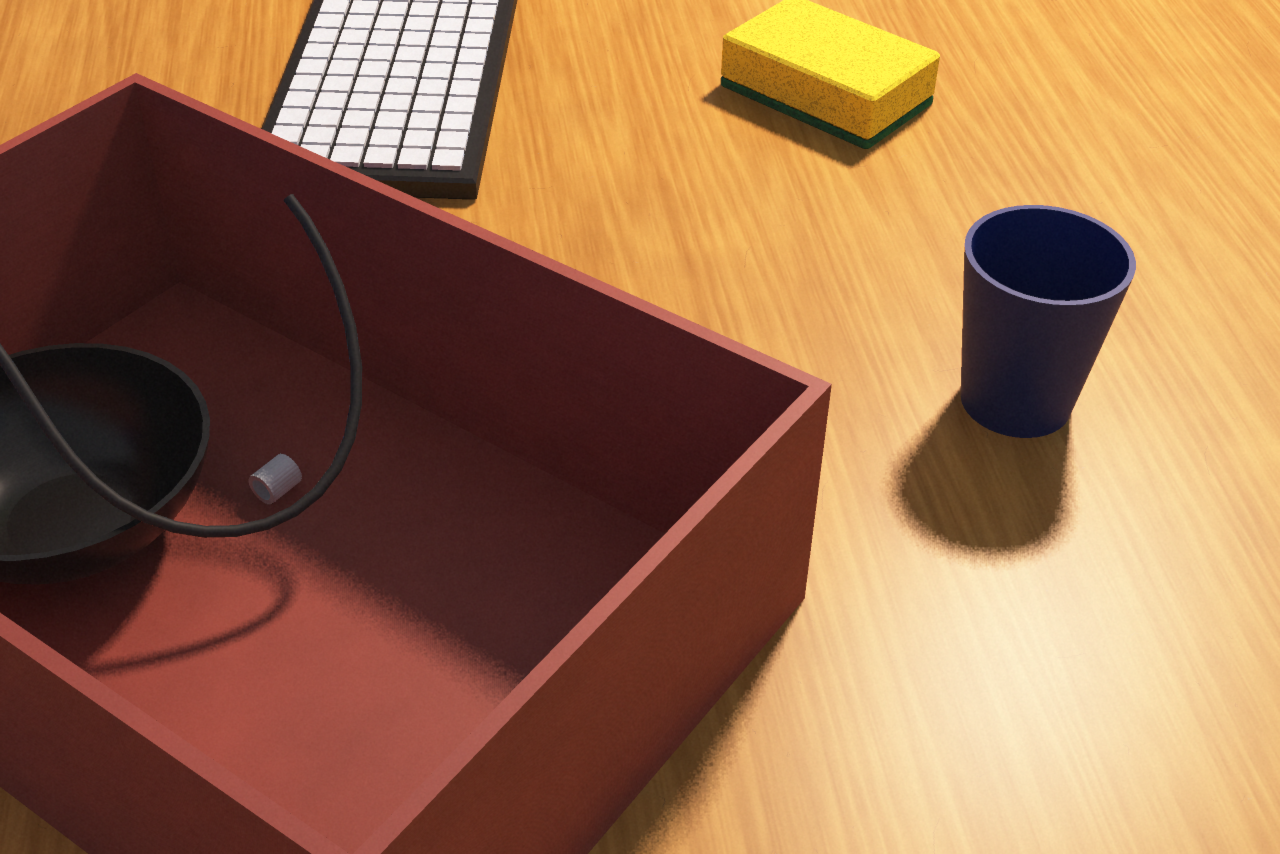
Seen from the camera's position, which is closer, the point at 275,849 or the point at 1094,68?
the point at 275,849

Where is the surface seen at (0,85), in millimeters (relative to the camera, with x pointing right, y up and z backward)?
(-390, 208, -977)

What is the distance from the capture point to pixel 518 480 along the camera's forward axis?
724 millimetres

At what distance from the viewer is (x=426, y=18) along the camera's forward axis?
1.01 m

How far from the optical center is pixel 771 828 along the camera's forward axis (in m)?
0.59

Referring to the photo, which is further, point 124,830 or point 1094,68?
point 1094,68

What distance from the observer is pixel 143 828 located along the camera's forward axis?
20.67 inches

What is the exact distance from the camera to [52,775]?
1.814 feet

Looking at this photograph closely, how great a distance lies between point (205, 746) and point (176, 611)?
7.3cm

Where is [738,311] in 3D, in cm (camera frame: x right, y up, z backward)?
(5.1, 5.9, -82.3)

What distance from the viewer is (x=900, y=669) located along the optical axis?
65.1 cm

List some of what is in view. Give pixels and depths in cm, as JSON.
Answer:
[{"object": "bowl", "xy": [115, 436], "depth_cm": 72.4}, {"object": "sponge", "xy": [829, 71], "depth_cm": 93.5}]

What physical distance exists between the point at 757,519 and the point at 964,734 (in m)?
0.13

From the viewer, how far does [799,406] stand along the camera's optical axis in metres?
0.59

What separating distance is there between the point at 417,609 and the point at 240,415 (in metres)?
0.15

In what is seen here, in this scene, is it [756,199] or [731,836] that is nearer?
[731,836]

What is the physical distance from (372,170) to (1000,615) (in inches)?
16.98

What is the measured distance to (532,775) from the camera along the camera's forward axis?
513 millimetres
